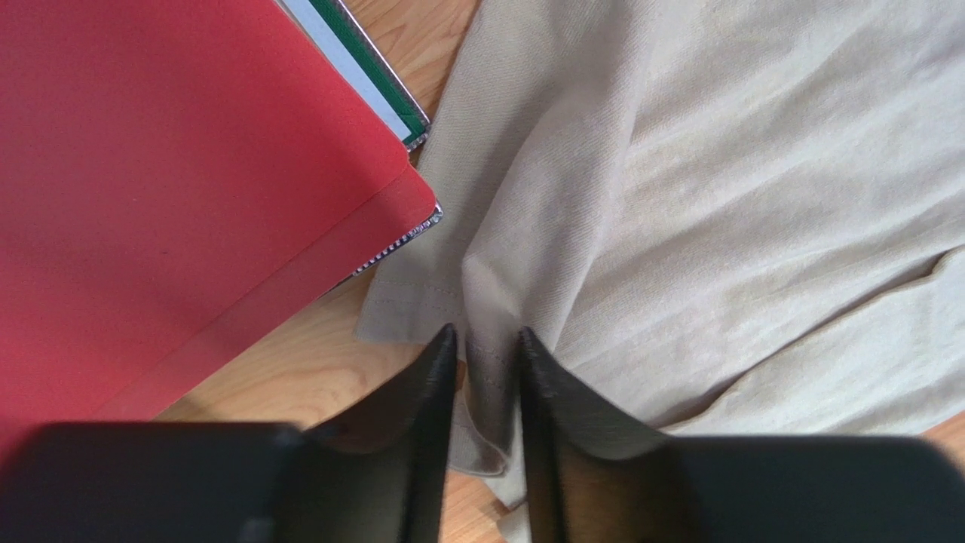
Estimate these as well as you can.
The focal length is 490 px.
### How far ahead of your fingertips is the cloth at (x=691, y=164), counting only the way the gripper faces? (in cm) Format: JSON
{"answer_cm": 5.2}

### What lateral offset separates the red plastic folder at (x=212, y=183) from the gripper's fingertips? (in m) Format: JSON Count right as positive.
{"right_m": -0.053}

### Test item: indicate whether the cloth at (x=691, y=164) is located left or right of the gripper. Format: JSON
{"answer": "right"}

